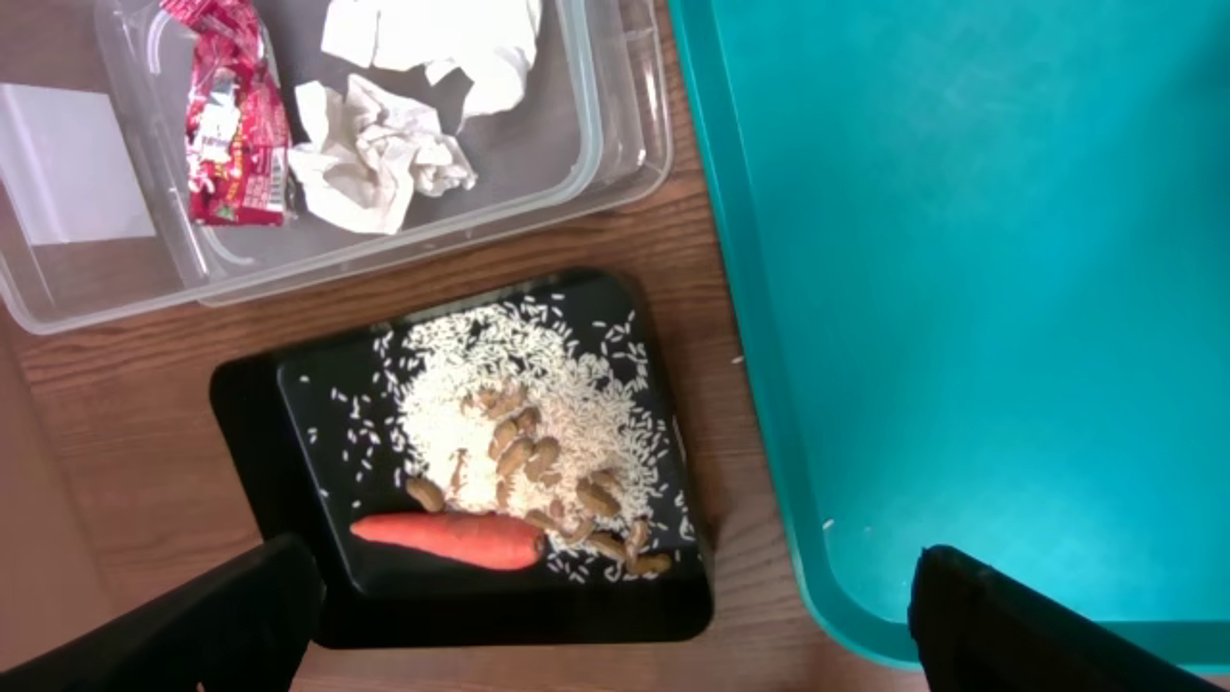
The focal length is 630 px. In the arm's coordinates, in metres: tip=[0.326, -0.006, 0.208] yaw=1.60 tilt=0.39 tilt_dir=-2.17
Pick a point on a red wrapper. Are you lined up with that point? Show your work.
Red wrapper: pixel (237, 141)
Spot straight below the gripper: (756, 329)
Gap right in the picture ~ -0.274 m
Gap up in the picture ~ 0.085 m
Picture right, in the arm's axes = (cos(yaw), sin(yaw)) = (cos(1.60), sin(1.60)) = (-0.029, 1.000)
Picture up, in the arm's axes = (-sin(yaw), cos(yaw)) = (-1.000, -0.029)
Move = gap right * picture right + gap up * picture up = -0.274 * (-0.029, 1.000) + 0.085 * (-1.000, -0.029) = (-0.077, -0.276) m
New position = tip + move = (0.326, -0.006) + (-0.077, -0.276) = (0.249, -0.282) m
Distance to move = sqrt((-0.077)**2 + (-0.276)**2) = 0.287 m
Lined up (within 0.02 m)? 0.287 >= 0.02, so no
